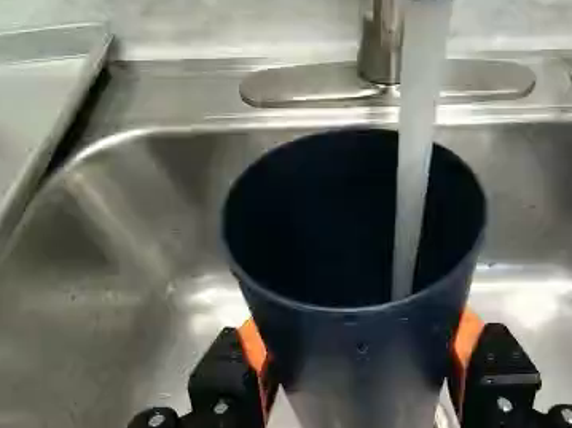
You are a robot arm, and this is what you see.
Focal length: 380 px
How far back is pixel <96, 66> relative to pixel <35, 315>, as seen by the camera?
3.7 inches
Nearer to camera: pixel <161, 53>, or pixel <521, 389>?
pixel <521, 389>
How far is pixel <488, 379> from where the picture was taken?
4.4 inches
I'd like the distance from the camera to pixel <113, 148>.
13.6 inches
